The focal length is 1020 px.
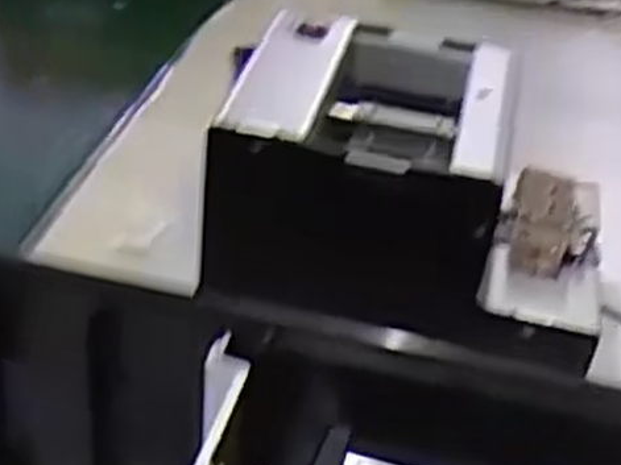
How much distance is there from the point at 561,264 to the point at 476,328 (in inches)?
2.36

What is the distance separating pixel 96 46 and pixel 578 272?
0.58 m

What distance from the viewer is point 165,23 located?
93.1 cm

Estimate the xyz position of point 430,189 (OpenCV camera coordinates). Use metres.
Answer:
(0.049, -0.018, 0.419)

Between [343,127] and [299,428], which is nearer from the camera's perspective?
[299,428]

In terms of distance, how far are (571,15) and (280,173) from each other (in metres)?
0.55

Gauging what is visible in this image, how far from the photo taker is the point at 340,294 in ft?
1.49

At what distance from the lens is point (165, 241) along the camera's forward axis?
583 millimetres

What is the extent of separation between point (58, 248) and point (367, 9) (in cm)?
43.1

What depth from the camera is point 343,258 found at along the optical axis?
1.461 ft

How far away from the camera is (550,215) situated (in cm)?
47.6

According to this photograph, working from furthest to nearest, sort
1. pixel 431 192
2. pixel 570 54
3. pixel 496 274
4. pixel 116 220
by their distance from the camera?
pixel 570 54
pixel 116 220
pixel 496 274
pixel 431 192

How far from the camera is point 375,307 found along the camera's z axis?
1.488 feet

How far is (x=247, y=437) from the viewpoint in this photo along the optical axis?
0.36m

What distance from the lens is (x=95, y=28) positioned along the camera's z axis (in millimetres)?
917

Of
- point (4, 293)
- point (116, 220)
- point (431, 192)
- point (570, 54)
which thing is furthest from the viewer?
point (570, 54)

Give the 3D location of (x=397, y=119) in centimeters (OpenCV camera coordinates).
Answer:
(4.0, -5.2, 47.2)

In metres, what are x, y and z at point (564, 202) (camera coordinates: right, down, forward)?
(0.118, -0.014, 0.479)

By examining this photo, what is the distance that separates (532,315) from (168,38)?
1.910ft

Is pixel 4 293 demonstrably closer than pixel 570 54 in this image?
Yes

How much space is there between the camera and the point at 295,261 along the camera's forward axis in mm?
449

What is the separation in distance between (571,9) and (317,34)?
46.5 centimetres

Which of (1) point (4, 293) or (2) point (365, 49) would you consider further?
(2) point (365, 49)
